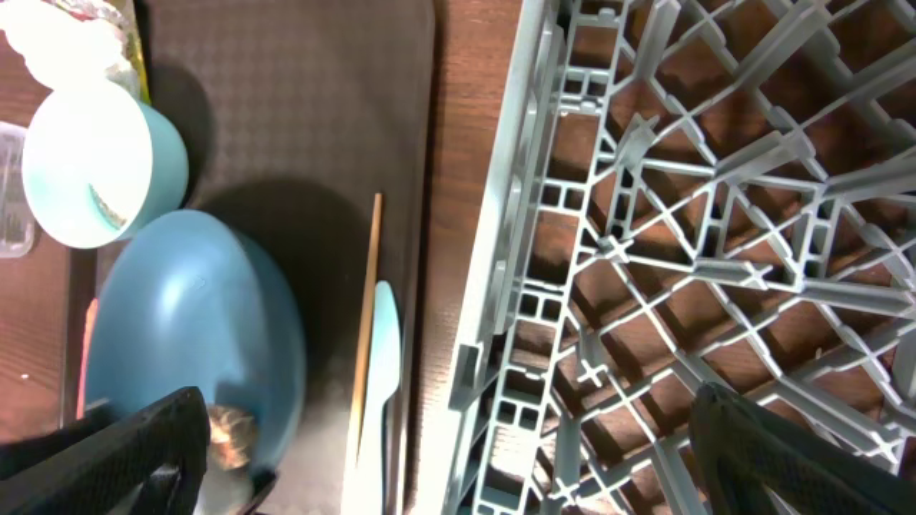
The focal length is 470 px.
How far does the blue plate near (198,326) sit from the gripper fingertips? Answer in a sentence.
=> The straight-line distance between the gripper tips and the blue plate is 12 inches.
